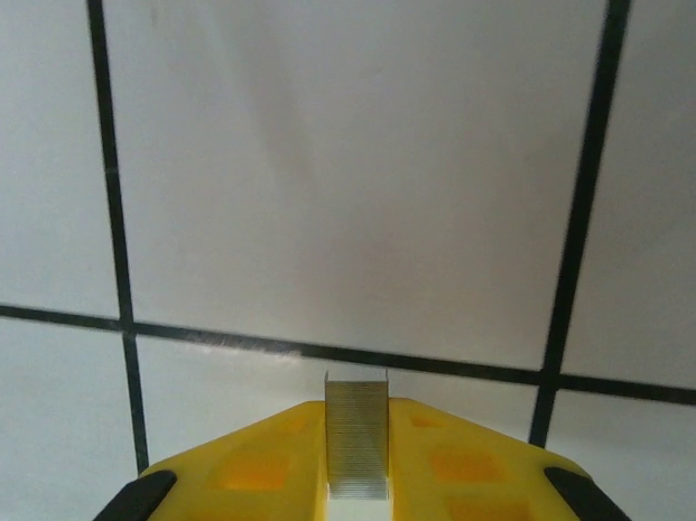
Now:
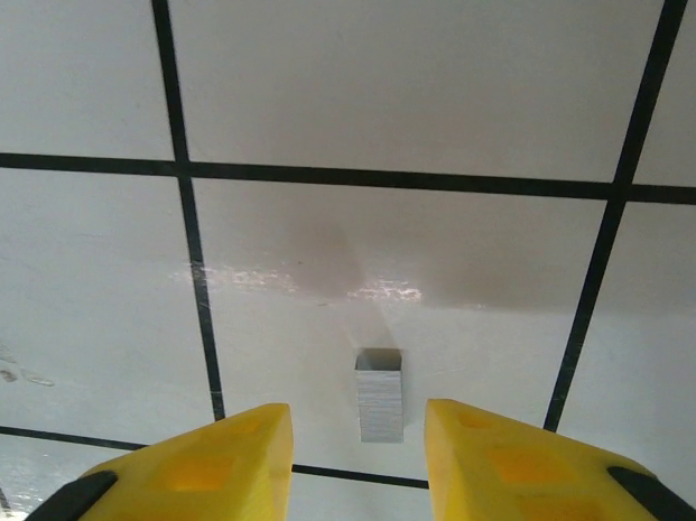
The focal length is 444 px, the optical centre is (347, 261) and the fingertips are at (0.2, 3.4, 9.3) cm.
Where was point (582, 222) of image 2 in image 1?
[517, 405]
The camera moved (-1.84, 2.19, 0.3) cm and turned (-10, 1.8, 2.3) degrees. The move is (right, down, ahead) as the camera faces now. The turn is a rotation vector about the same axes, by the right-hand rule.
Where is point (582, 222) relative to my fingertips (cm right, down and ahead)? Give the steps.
Same point in image 1: (517, 405)
Lens distortion: small
With the camera's turn undone = (517, 405) rotated by (10, -1.8, -2.3) degrees = (499, 316)
Shift in y = 316 - 222 = 94 px
Pixels from centre = 316 - 261 = 55 px
Depth = (focal length * move down - pixels from centre * move ahead) / shift = (444 * 2.19 - 55 * 0.3) / 94 = (972.36 - 16.5) / 94 = 955.86 / 94 = 10.2 cm
Right of the camera = (x - centre x) * depth / focal length = (582 - 347) * 10.2 / 444 = 5.4 cm
Down from the camera = (y - centre y) * depth / focal length = (222 - 261) * 10.2 / 444 = -0.9 cm
Offset = (right, down, depth) - fingertips = (5.4, -0.9, 10.2) - (0.2, 3.4, 9.3) = (5.2, -4.3, 0.9) cm
If I closed now, would that point be between the fingertips? no
